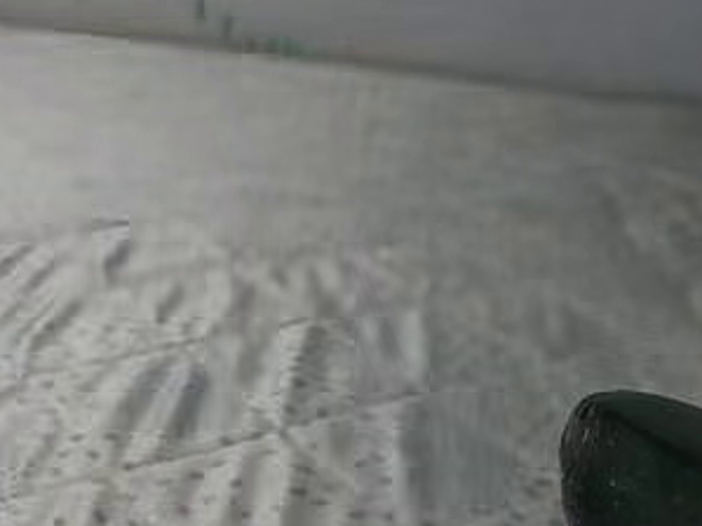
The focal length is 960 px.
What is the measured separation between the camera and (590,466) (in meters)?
0.102

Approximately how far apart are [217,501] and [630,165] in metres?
0.755

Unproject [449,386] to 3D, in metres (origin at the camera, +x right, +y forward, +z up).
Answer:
(0.054, 0.551, -0.070)

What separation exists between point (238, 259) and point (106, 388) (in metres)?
0.210

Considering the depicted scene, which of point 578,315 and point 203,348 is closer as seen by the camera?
point 203,348

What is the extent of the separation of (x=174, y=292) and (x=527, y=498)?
0.894ft

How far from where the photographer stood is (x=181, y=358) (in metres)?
0.538

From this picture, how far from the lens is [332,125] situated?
1072 millimetres

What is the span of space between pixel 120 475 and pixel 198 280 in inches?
9.24

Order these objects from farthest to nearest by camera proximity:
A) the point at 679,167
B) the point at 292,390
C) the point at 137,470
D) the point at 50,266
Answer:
1. the point at 679,167
2. the point at 50,266
3. the point at 292,390
4. the point at 137,470

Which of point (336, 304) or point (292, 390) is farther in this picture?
point (336, 304)

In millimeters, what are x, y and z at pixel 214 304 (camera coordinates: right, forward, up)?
(-88, 613, -27)

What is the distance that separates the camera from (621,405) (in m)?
0.100

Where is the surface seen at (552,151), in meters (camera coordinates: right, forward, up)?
(0.210, 1.076, 0.116)

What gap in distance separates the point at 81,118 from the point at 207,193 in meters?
0.255

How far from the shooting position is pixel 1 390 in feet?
1.564

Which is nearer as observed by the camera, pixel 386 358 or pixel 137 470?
pixel 137 470

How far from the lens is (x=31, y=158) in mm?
843

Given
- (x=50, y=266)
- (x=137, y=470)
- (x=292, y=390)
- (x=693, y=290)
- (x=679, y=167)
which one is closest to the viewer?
(x=137, y=470)

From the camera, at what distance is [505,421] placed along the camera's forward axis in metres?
0.525

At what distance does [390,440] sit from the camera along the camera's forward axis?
1.603 feet

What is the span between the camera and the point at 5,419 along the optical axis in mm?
451

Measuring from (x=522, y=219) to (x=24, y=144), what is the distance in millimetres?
455
